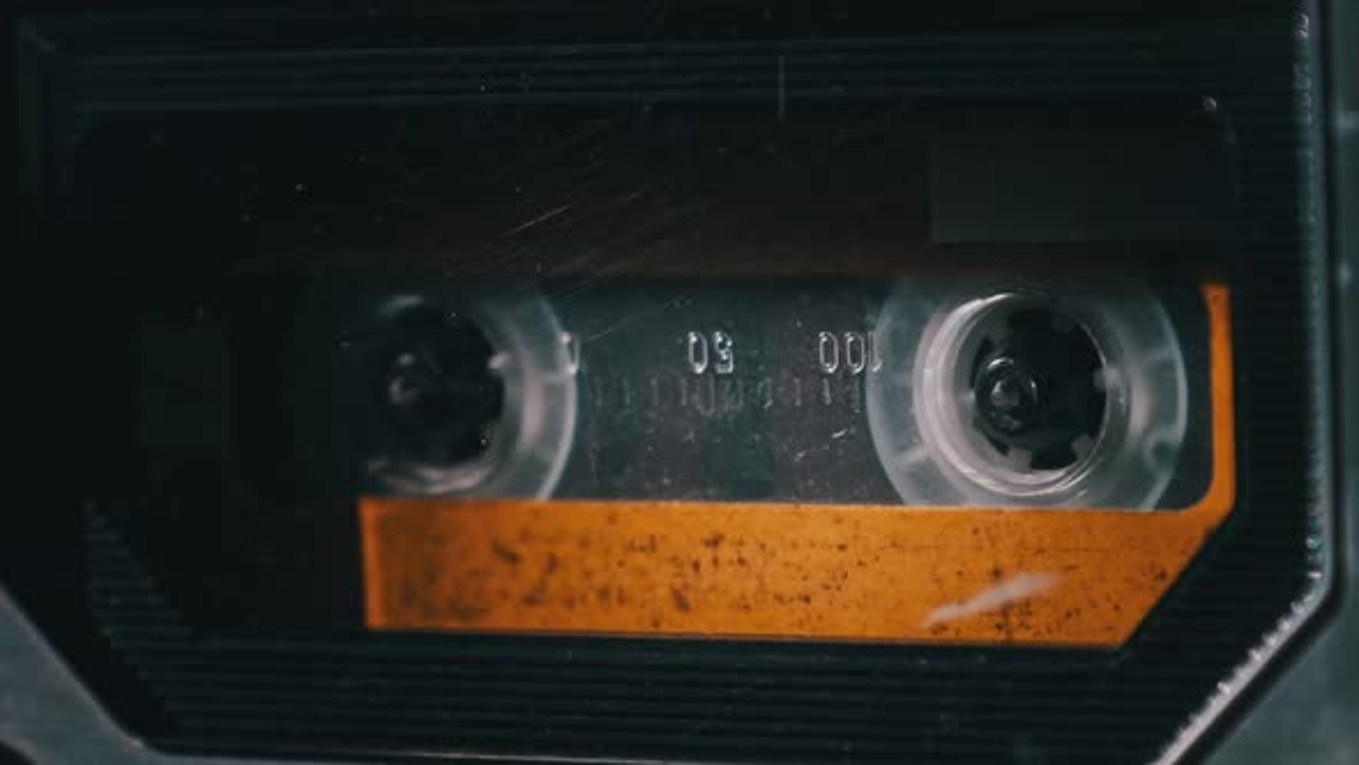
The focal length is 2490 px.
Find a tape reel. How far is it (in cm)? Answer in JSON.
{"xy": [1028, 395], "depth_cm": 17.0}
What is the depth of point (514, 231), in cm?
17.2
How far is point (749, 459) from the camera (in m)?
0.173
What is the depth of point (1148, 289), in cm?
16.7
